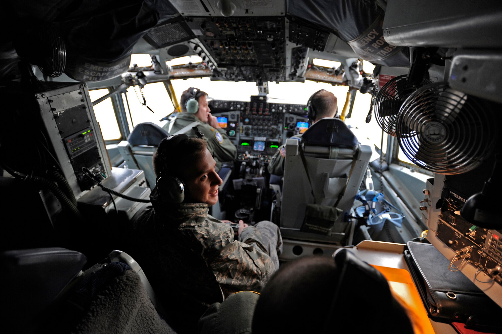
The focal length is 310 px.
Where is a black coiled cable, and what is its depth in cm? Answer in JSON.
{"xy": [111, 190], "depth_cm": 138.4}
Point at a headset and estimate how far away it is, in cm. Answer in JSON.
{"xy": [164, 177], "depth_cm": 108.7}
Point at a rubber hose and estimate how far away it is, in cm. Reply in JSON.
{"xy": [56, 194], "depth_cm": 123.8}
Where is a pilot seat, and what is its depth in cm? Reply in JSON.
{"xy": [325, 183], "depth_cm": 181.4}
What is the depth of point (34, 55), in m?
1.166
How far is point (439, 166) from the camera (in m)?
0.833
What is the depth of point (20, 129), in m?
1.192
